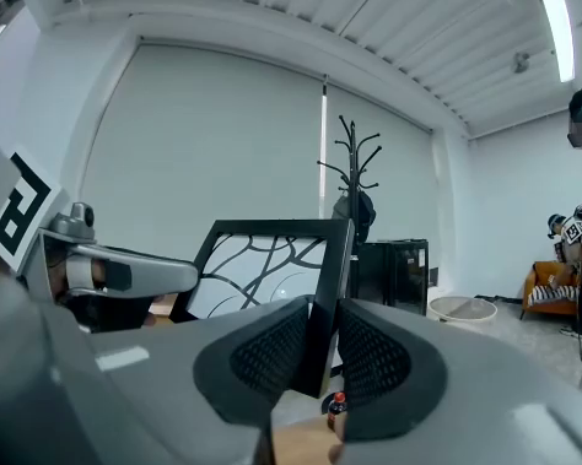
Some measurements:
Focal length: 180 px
Find the distance between pixel column 274, row 279 and the camera. No need to be exact. Reply in plain English. I'd say 15 centimetres.
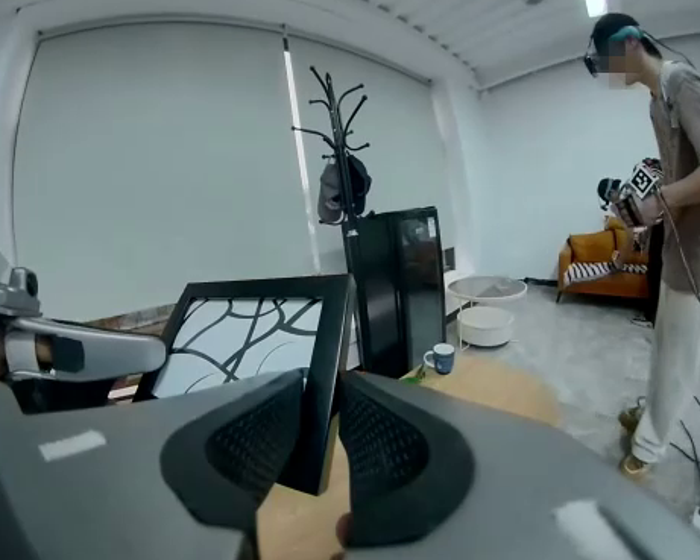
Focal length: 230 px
Find the distance between pixel column 371, row 44 and the camera. No need to be exact. Reply in plain English. I'd say 137 centimetres.
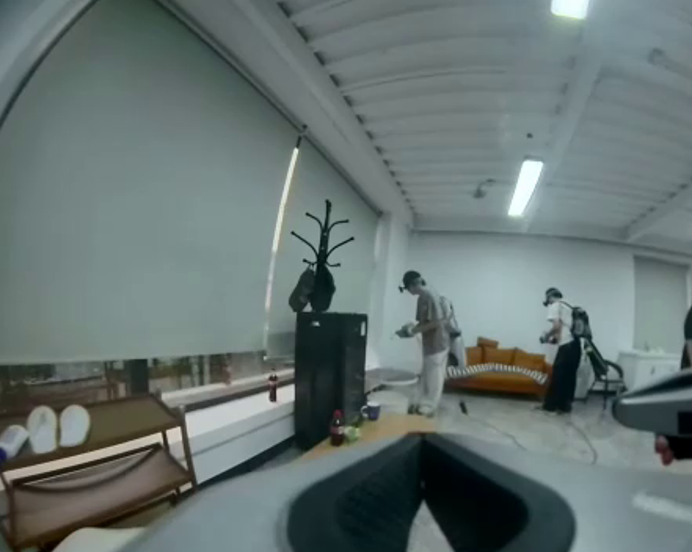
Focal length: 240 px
Find the distance between pixel column 510, row 417 and the camera. No need to be exact. Reply in plain English. I'd say 182 centimetres.
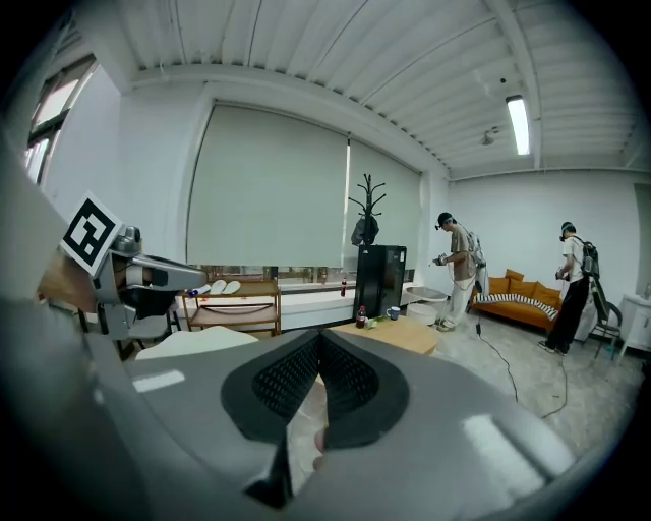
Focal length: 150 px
Find the distance between pixel column 337, row 212 and the camera. No need to be exact. Reply in plain English. I'd say 181 centimetres.
